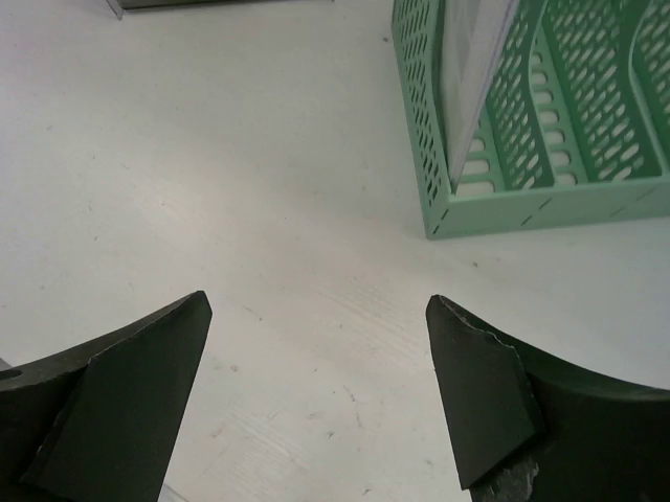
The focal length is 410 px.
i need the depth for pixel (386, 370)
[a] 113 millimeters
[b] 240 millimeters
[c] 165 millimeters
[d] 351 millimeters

d

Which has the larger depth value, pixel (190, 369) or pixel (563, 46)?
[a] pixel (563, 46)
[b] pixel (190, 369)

a

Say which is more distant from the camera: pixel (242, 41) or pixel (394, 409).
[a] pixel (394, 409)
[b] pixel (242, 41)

b

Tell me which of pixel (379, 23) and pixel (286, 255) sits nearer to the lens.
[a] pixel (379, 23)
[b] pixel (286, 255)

b

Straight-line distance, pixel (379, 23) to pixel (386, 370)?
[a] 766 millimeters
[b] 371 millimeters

b

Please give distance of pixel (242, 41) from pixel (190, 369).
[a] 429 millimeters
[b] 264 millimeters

a

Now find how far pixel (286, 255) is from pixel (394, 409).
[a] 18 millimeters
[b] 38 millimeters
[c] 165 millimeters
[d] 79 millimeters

c

